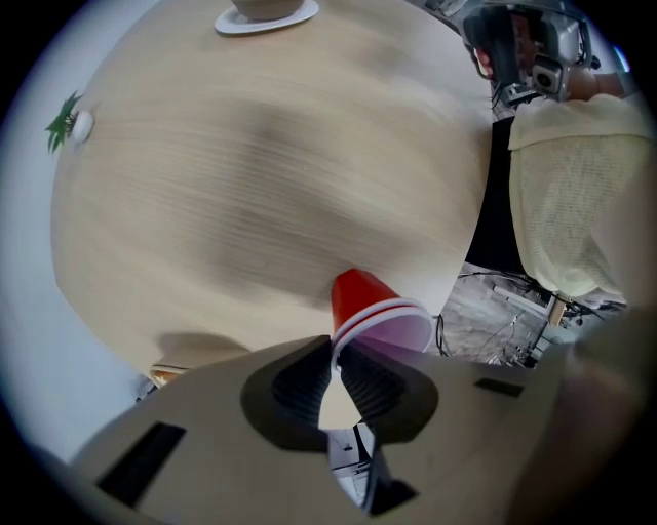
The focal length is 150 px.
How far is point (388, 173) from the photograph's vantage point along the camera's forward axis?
150mm

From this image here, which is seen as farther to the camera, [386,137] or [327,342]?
[386,137]

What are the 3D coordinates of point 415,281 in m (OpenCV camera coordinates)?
(0.107, 0.027, 0.184)

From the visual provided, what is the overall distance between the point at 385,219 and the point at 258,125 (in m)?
0.167

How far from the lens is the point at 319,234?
0.154m

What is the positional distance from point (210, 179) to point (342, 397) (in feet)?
1.191

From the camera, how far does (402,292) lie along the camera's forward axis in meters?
0.184

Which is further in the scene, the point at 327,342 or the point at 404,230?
the point at 404,230

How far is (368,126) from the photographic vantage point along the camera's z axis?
0.135 meters

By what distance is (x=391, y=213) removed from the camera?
16.0cm

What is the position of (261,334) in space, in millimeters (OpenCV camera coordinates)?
(-85, 91, 169)

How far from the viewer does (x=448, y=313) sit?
4.173 feet

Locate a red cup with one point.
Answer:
(369, 303)

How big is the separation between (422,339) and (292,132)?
22.3 cm

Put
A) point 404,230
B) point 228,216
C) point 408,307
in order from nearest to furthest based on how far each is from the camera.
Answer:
point 408,307
point 228,216
point 404,230

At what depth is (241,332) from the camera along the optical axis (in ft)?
0.540

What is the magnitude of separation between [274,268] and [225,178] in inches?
4.14

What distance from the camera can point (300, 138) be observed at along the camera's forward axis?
0.129 metres
